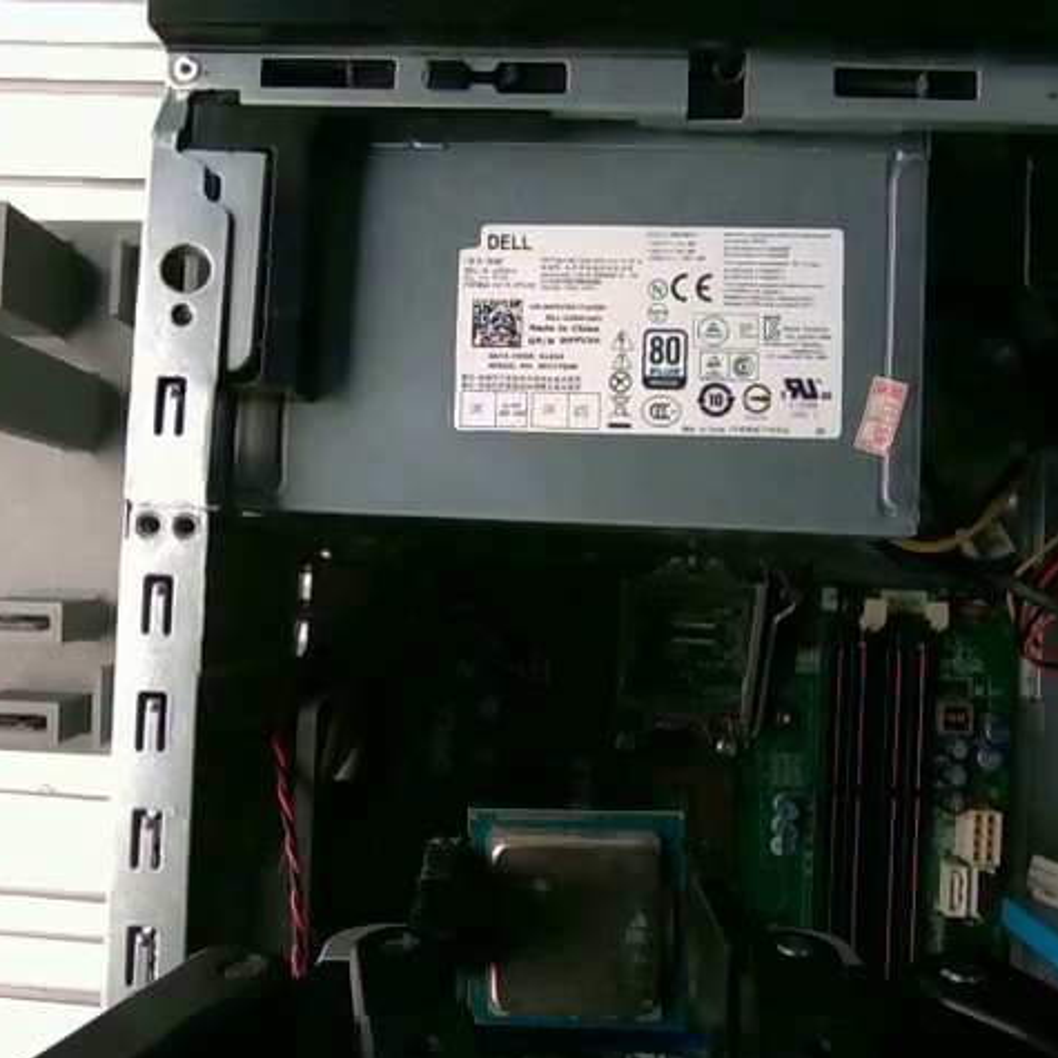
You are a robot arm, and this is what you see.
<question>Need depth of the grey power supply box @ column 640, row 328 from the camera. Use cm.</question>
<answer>It's roughly 17.8 centimeters from the lens.</answer>
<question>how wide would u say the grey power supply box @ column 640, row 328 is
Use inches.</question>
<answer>About 3.1 inches.</answer>
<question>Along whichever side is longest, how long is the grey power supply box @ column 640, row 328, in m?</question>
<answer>It measures roughly 0.115 meters.</answer>
